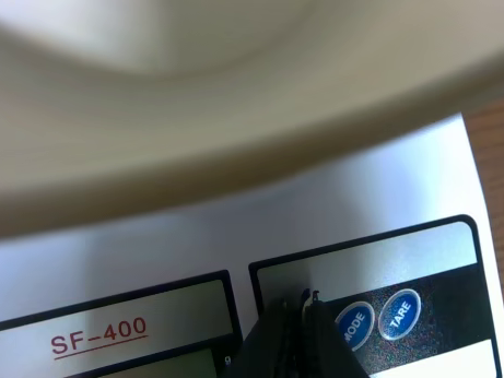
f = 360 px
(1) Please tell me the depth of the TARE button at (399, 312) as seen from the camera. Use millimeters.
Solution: That's 102 mm.
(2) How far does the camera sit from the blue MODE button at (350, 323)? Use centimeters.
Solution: Estimated at 10.0 cm.
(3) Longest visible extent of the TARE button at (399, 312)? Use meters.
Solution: Looks like 0.016 m.
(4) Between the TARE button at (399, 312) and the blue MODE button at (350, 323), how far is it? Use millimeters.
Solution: Around 15 mm.
